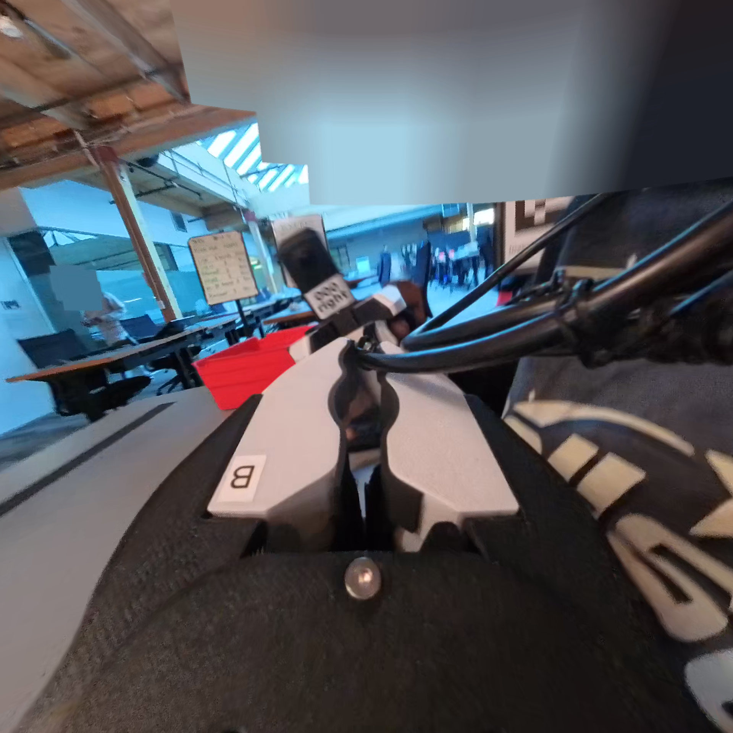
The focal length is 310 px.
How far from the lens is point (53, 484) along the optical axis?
43.9 centimetres

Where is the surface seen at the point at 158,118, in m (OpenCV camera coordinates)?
(-2.420, -2.892, 3.581)

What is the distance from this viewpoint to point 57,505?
1.240ft

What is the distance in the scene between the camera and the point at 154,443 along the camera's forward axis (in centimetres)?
50.3

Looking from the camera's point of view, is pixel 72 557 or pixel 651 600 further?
pixel 72 557

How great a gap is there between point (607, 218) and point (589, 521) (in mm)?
232

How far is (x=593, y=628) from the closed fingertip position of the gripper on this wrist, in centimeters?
11.5

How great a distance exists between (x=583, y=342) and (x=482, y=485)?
0.119ft

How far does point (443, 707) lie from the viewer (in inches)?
1.48

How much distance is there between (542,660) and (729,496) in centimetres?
14.2

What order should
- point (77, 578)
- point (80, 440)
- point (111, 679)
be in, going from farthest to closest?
point (80, 440) → point (77, 578) → point (111, 679)

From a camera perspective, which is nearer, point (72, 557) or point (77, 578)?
point (77, 578)

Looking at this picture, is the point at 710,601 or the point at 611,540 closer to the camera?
the point at 710,601

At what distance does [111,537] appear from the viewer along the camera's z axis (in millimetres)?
296

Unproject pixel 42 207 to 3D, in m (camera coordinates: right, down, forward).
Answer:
(-4.424, -2.172, 4.200)

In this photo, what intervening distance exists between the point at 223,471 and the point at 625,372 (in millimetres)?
213

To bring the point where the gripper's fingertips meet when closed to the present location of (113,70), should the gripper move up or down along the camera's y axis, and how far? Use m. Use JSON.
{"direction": "up", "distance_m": 3.099}

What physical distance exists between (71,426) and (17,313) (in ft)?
6.982

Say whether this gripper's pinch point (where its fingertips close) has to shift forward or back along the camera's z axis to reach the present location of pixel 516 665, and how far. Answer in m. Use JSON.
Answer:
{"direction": "back", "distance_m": 0.103}

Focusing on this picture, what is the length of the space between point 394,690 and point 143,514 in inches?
2.19

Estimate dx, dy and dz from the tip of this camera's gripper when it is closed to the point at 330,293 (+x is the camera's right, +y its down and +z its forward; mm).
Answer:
(-34, -62, 155)

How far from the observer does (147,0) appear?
8.649ft

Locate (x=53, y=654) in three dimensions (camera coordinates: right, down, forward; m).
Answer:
(-0.198, 0.183, 0.195)

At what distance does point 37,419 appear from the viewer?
4.128 meters

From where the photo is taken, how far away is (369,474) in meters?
0.300

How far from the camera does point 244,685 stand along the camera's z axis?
39mm

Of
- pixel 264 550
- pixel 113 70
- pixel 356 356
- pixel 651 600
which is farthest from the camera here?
pixel 113 70
